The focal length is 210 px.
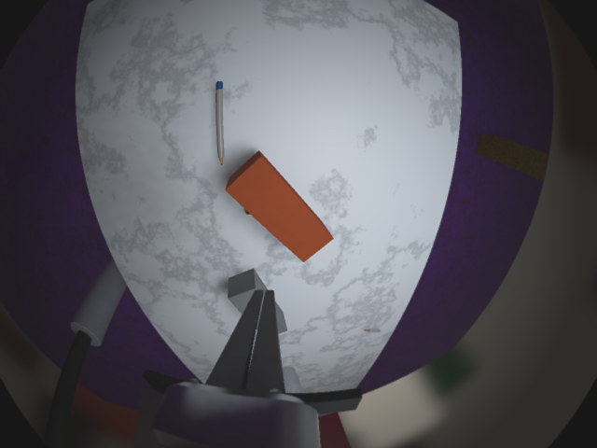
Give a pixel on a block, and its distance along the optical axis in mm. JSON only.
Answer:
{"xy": [278, 207], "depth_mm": 192}

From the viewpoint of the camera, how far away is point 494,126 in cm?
98.3

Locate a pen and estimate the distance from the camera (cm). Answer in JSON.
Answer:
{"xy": [219, 120], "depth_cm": 17.5}

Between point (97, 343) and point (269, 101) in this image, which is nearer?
point (269, 101)

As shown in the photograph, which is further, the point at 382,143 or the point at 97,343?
the point at 97,343

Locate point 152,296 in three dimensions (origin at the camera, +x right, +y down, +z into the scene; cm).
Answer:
(-22.7, 11.3, 25.6)

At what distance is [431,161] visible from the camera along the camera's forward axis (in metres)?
0.26

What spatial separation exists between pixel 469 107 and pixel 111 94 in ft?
5.36

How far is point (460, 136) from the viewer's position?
96.3 centimetres

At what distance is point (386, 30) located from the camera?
0.521 ft

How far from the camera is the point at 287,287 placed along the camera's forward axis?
301 mm

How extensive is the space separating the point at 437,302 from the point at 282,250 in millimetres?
2394

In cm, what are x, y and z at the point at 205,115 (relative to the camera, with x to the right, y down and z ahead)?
(-9.3, -10.8, 17.4)

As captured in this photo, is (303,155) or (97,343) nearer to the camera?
(303,155)

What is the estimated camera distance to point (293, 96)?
0.608ft

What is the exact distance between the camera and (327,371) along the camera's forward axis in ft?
1.67

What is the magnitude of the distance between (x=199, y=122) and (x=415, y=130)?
0.863ft

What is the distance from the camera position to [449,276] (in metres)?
1.65

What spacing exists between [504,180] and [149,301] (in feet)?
8.22
